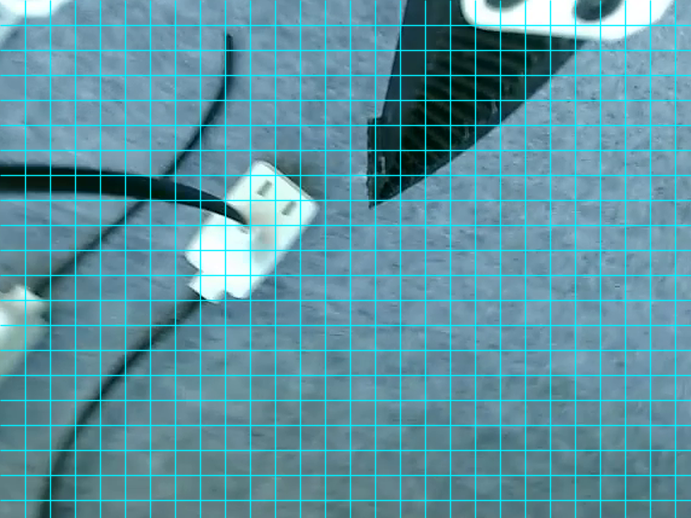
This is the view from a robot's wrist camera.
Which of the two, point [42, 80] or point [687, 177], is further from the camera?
Point [687, 177]
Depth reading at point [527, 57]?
About 3.4 inches
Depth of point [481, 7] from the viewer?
About 2.9 inches
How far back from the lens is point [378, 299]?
About 9.4 inches
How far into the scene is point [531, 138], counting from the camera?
About 10.0 inches
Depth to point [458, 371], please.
About 9.6 inches
